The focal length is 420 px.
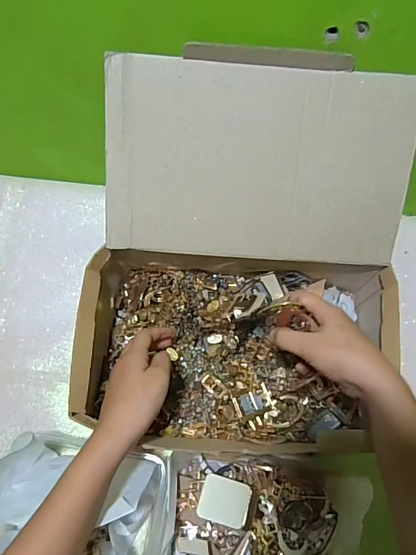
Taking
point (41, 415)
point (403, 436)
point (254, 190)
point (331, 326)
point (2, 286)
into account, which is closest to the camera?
point (403, 436)

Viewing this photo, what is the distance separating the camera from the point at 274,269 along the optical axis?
20.55 inches

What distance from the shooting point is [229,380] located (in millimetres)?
490

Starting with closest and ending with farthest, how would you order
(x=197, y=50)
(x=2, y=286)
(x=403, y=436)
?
(x=403, y=436) < (x=197, y=50) < (x=2, y=286)

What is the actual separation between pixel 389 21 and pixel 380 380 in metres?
0.305

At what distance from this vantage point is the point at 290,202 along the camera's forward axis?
0.450 meters

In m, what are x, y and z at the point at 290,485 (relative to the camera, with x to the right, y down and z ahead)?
(0.089, 0.223, 0.437)

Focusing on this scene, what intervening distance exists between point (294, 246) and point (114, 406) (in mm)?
250

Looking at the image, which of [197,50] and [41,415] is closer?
[197,50]

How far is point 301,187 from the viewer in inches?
17.55

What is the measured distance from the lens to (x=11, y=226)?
1.944 ft

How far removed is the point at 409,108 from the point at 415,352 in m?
0.308

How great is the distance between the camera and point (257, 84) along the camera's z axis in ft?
1.363

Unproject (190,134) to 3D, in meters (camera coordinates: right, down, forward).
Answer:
(-0.017, -0.146, 0.440)

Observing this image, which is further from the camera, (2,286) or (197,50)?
(2,286)

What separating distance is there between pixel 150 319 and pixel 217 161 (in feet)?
0.676

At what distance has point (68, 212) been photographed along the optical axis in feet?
1.971

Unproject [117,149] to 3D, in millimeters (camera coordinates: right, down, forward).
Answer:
(-92, -131, 442)

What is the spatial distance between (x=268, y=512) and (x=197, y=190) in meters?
0.345

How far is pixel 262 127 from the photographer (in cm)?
43.0

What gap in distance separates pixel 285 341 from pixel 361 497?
0.175 meters

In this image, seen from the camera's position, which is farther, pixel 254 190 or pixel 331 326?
pixel 254 190

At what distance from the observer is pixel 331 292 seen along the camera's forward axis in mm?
543
